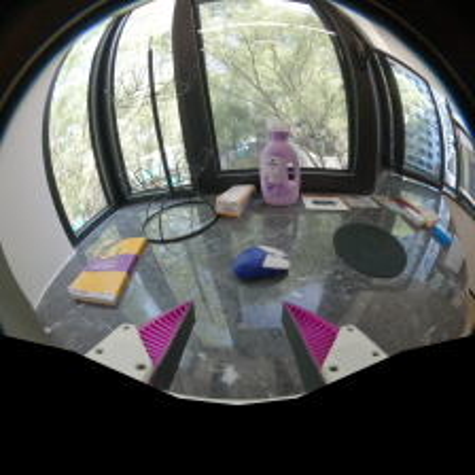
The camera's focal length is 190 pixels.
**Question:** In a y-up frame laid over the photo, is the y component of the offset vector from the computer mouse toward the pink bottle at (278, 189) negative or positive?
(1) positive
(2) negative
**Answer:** (1) positive

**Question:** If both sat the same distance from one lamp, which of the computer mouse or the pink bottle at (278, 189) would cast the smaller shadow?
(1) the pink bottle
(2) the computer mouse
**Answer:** (2) the computer mouse

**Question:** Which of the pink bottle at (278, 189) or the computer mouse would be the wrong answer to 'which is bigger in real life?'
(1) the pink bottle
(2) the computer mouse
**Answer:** (2) the computer mouse

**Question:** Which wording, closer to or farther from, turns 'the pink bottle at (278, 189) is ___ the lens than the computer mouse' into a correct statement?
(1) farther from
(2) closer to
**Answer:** (1) farther from

